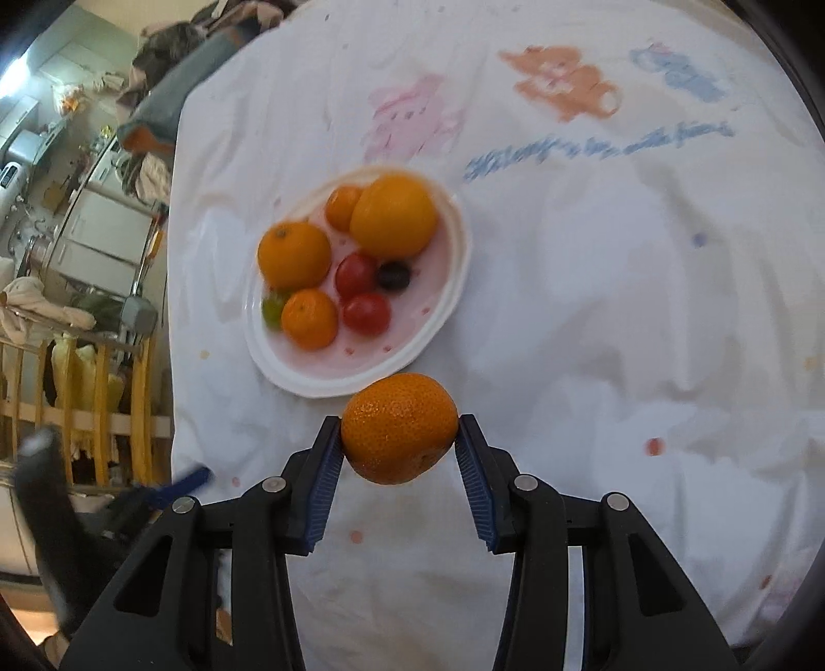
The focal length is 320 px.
[request] Judging sizes from this photo as if everything were the same distance away, would you underestimate or overestimate the size of the red tomato at [367, 313] relative to the orange at [399, 425]?
[reply] underestimate
[request] Suppose you skip the orange at [399, 425] except when it is nearer the camera than the red tomato at [367, 313]. Do you skip the orange at [399, 425]?
[reply] no
